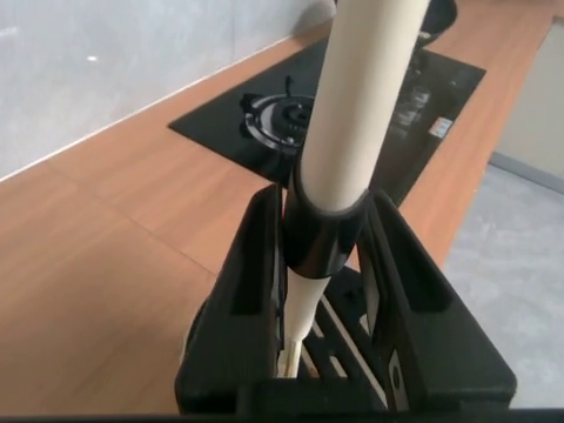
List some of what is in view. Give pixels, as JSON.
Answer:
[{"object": "cream-handled utensil", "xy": [353, 118]}]

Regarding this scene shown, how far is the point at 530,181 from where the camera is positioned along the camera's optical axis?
1.89 metres

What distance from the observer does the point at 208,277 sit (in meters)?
0.47

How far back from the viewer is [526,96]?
63.62 inches

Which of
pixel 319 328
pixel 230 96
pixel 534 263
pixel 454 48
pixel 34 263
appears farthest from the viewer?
pixel 534 263

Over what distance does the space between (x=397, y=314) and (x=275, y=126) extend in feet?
2.08

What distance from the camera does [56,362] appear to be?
0.38 meters

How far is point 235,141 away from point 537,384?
1.28m

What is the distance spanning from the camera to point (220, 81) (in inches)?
32.11

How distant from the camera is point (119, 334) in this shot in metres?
0.41

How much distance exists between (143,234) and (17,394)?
8.63 inches

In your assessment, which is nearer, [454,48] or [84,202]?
[84,202]

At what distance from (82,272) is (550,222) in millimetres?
1956

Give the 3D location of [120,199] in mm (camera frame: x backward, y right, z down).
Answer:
(-551, -231, -18)

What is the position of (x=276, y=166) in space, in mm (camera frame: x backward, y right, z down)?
(-636, -8, -76)

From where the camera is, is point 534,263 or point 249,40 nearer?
point 249,40

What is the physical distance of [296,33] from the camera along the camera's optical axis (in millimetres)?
1044

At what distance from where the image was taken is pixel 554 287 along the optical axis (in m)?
1.49
